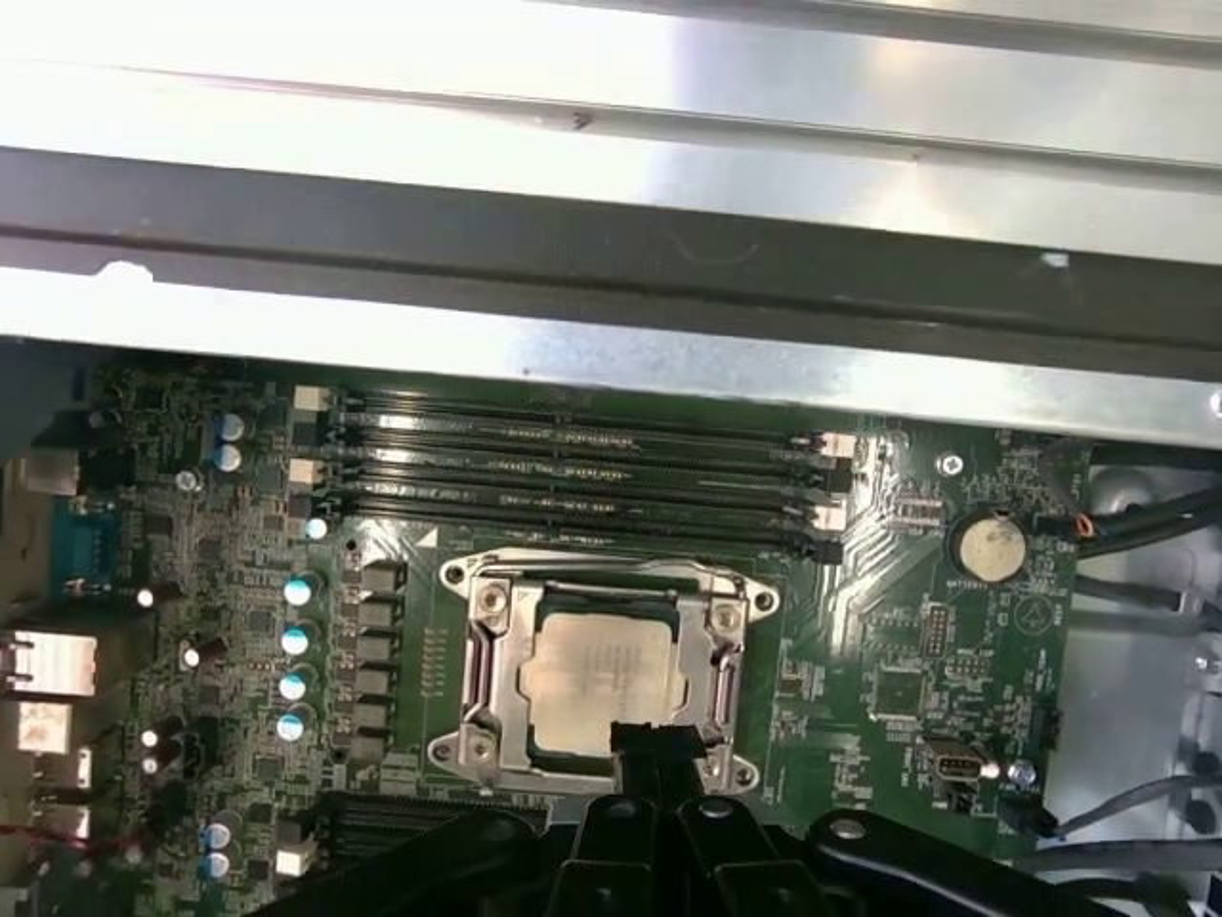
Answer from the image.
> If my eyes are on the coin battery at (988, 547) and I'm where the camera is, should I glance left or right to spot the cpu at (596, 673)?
left
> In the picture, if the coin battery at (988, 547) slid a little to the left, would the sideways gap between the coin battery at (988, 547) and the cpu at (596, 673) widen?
no
